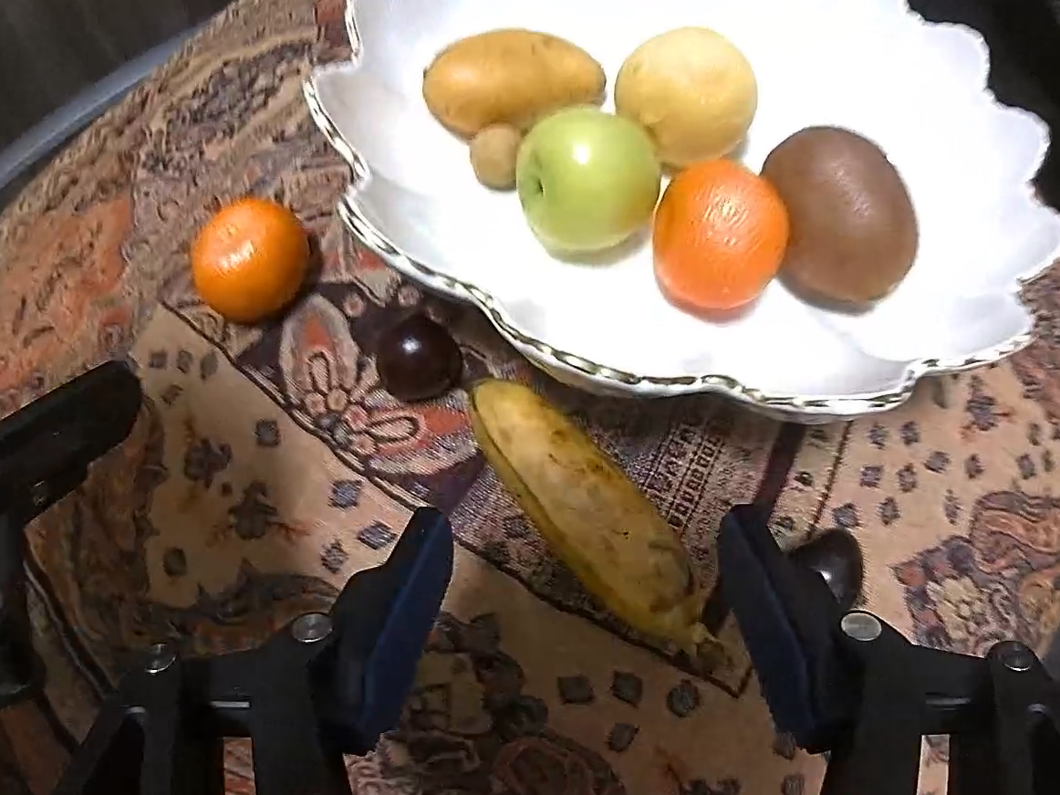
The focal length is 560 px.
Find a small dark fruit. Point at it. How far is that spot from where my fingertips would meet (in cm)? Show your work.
Where the fingertips would meet: at (588, 524), depth ≈ 12.9 cm
Small dark fruit: at (420, 363), depth ≈ 16.4 cm
Forward = object depth − fingertip depth = 16.4 − 12.9 = 3.5 cm
Right of the fingertips ≈ -5.0 cm
Down from the fingertips ≈ -3.8 cm
Total distance = √(forward² + right² + down²) = √(3.5² + (-5.0)² + (-3.8)²) = 7.2 cm
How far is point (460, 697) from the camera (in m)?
0.142
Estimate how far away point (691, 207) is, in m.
0.161
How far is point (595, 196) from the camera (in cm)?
16.6
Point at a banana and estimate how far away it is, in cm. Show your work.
Pixel: (608, 532)
Opposite edges: (553, 550), (631, 482)
Apparent span = √((631 − 553)² + (550 − 482)²) = 103 px
Real span ≈ 2.8 cm
Distance = focal length × real span ÷ apparent span = 560 × 2.8 ÷ 103 = 15.2 cm
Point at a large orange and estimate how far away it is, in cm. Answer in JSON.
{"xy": [720, 227], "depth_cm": 15.7}
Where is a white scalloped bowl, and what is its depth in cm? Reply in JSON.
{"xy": [836, 47], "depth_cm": 22.7}
